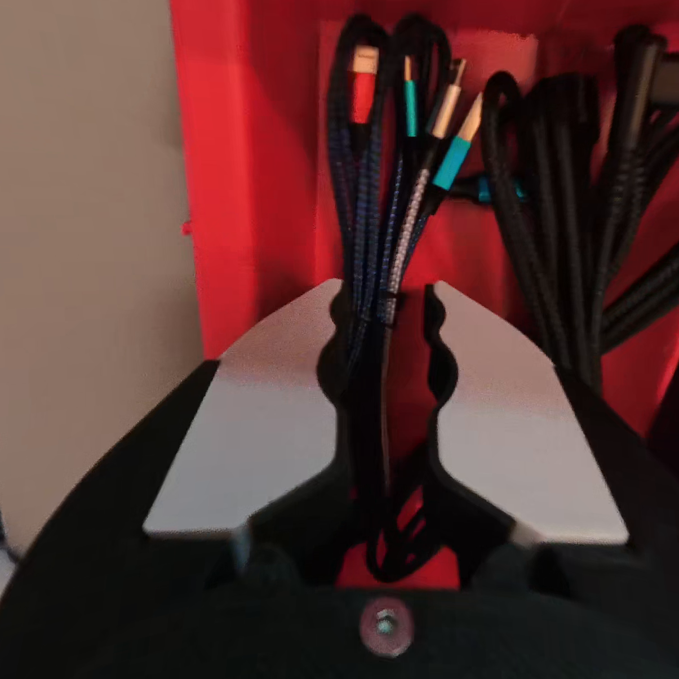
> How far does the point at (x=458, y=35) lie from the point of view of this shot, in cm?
11.9 centimetres
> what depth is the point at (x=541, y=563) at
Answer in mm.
63 millimetres
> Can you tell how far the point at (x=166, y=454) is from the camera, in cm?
7.9 centimetres
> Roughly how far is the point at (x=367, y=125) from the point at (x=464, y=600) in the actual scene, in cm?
11.1 centimetres
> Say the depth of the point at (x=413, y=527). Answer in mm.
159 millimetres
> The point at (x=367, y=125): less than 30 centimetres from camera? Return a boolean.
true
